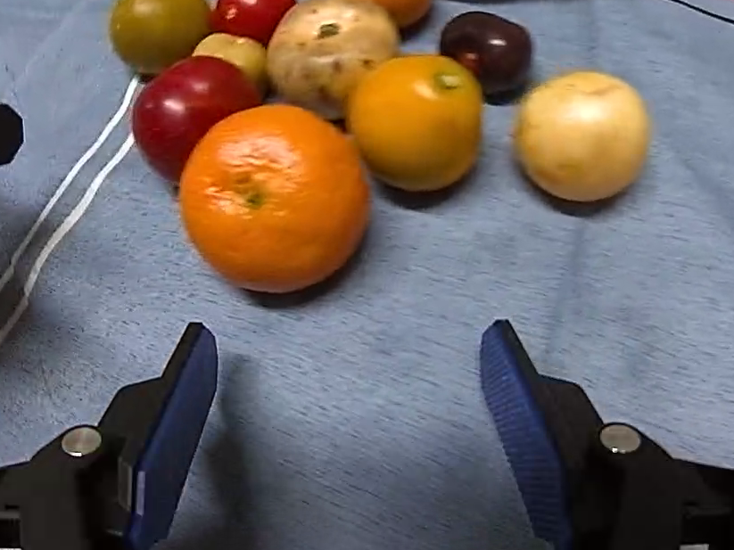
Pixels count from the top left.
| closer: the dark purple fruit near (495, 48) or the large orange mandarin near (272, 193) | the large orange mandarin |
| gripper opening for the large orange mandarin near (272, 193) | 4.4cm |
